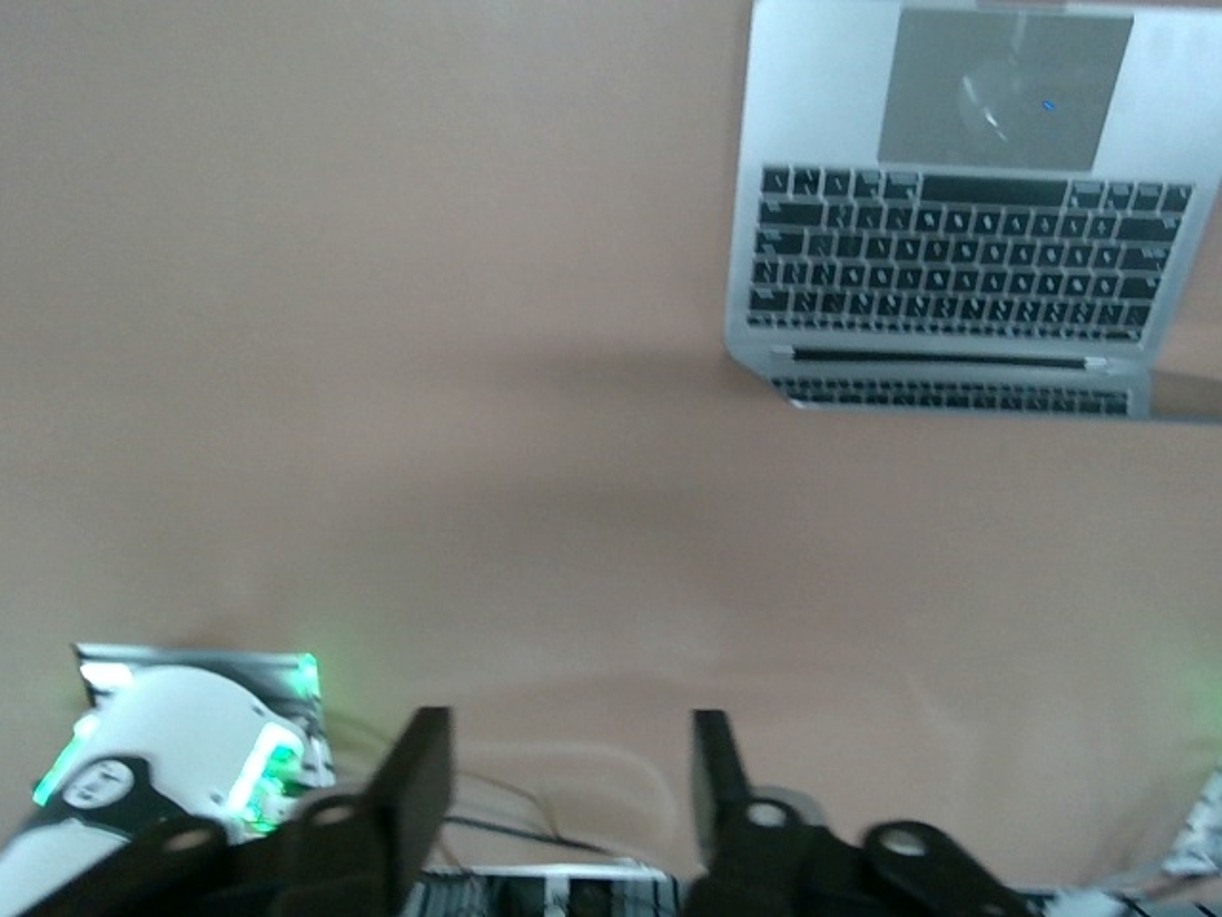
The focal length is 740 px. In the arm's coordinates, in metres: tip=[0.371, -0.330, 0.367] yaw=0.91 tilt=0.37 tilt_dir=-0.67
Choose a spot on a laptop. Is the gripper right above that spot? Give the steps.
Laptop: at (974, 199)
Spot straight below the gripper: (601, 314)
Offset right in the image ≈ 0.235 m
Offset up in the image ≈ 0.071 m
Image right, in the arm's axes = (cos(yaw), sin(yaw)) = (cos(0.91), sin(0.91)) = (0.614, 0.790)
Image up, in the arm's axes = (-sin(yaw), cos(yaw)) = (-0.790, 0.614)
Move = offset right × image right + offset up × image up = 0.235 × (0.614, 0.790) + 0.071 × (-0.790, 0.614) = (0.088, 0.229) m
Target = tip + move = (0.371, -0.330) + (0.088, 0.229) = (0.459, -0.101) m
Length of the move = √(0.088² + 0.229²) = 0.245 m
Lined up (within 0.02 m)? 0.245 ≥ 0.02, so no
